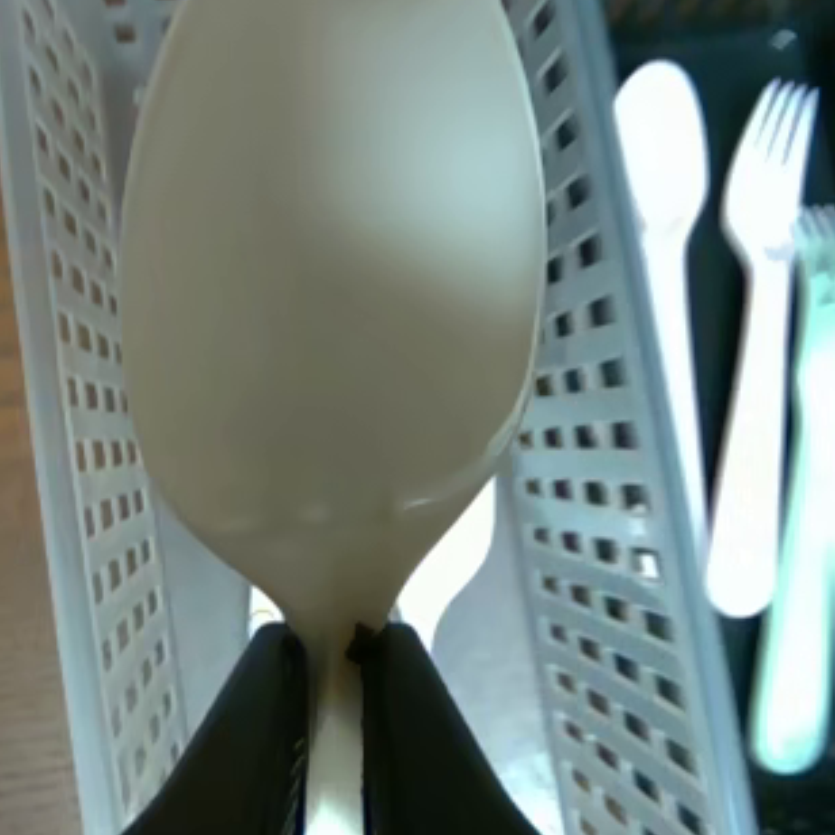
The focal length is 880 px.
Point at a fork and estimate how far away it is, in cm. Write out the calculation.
Position in the image: (765, 180)
Opposite edges: (730, 613), (775, 81)
Size in pixels = √((775 - 730)² + (613 - 81)²) = 534 px
Real size ≈ 16.3 cm
Distance from the camera = focal length × real size / size in pixels = 880 × 16.3 / 534 = 26.9 cm
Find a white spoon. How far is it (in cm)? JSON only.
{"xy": [657, 112], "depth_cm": 26.8}
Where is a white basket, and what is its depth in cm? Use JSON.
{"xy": [578, 646], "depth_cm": 23.0}
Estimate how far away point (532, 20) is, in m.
0.200
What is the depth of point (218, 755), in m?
0.064
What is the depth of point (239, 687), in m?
0.076
